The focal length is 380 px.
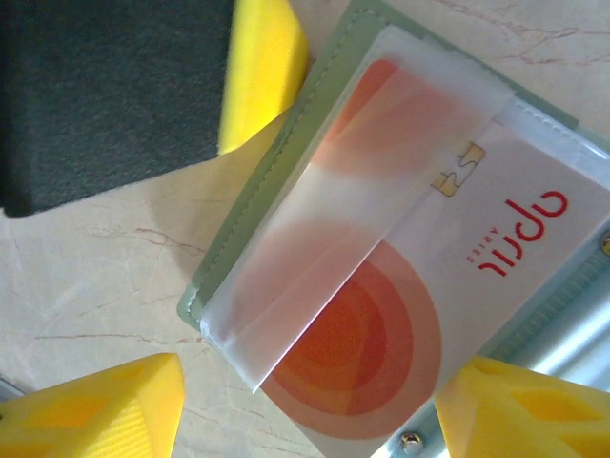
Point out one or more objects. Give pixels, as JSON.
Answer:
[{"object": "frosted clear pocket", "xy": [362, 172]}]

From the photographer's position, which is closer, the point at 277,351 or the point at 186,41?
the point at 186,41

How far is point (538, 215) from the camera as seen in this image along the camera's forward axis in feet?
0.239

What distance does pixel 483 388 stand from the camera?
0.070m

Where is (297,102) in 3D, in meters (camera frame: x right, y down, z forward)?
(-0.001, -0.033, 0.098)

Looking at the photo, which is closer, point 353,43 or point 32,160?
point 32,160

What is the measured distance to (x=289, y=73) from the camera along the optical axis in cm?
8.6

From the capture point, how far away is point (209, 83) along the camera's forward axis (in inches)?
2.56

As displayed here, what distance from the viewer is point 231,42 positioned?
6.4 centimetres

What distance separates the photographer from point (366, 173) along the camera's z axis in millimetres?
82

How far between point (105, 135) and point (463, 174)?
0.067 meters

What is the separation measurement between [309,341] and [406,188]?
0.043 metres

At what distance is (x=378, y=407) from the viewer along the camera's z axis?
3.49 inches

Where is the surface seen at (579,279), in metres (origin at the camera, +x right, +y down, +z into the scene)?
(0.065, 0.011, 0.087)

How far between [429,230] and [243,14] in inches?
2.14

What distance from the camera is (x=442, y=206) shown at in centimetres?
7.8
